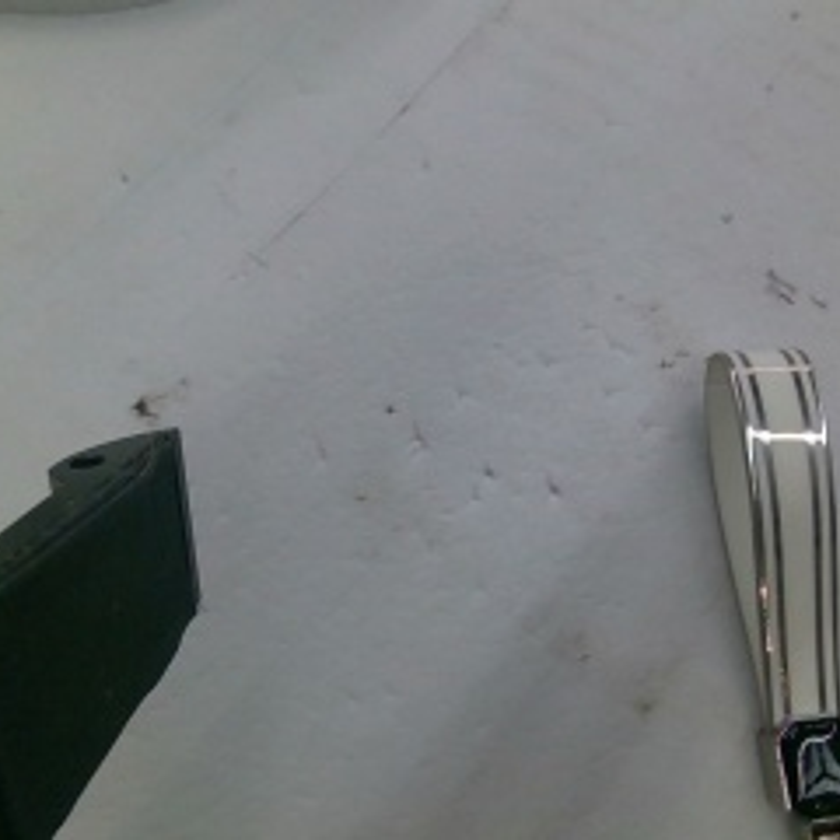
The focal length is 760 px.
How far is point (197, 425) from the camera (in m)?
0.159
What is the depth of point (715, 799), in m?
0.143
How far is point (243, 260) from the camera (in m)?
0.172
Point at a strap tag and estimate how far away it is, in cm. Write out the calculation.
Location: (778, 540)
Edges: (736, 601), (837, 589)
Size in pixels = sqrt((837 - 736)^2 + (601 - 589)^2) = 102 px
True size: about 1.9 cm
Distance from the camera = focal length * true size / size in pixels = 760 * 1.9 / 102 = 14.2 cm
